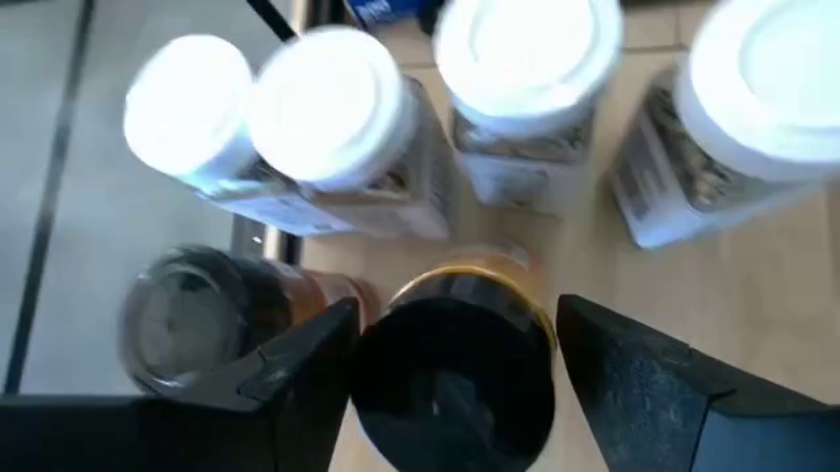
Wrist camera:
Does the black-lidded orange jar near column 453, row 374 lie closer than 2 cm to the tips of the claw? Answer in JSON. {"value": false}
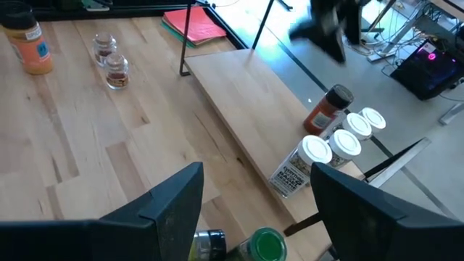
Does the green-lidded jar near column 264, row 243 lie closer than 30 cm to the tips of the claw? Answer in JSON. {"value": true}
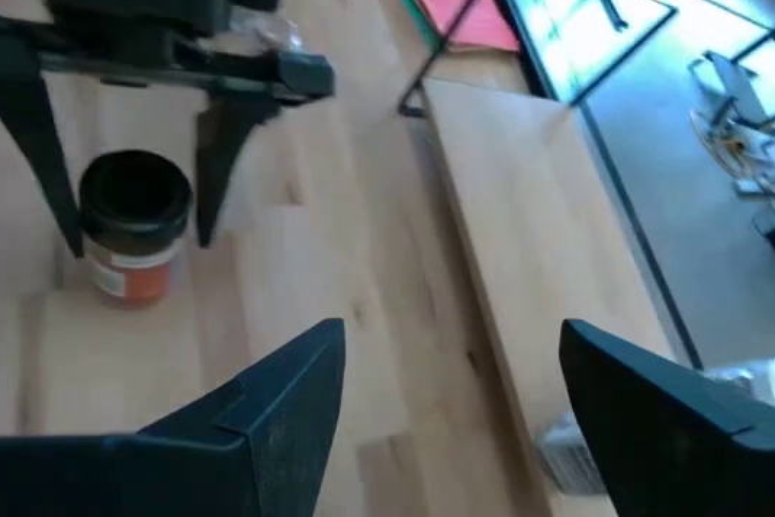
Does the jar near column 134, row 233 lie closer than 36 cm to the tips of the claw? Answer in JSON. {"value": true}
